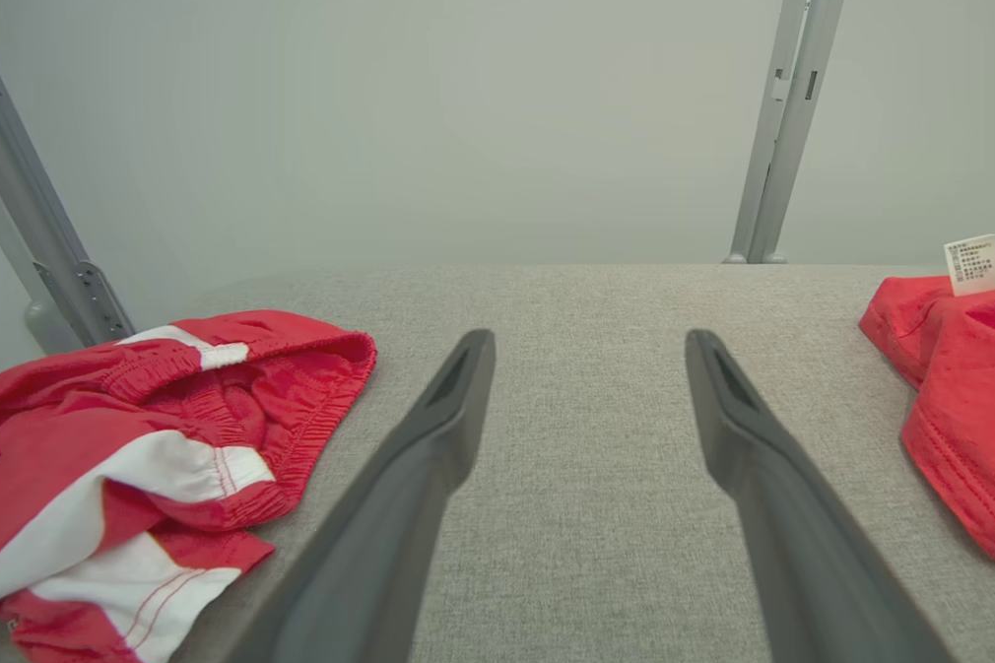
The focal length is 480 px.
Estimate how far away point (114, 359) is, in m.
0.222
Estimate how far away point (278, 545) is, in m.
0.194
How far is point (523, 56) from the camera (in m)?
0.576
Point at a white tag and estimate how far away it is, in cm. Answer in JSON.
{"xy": [973, 256], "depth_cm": 25.6}
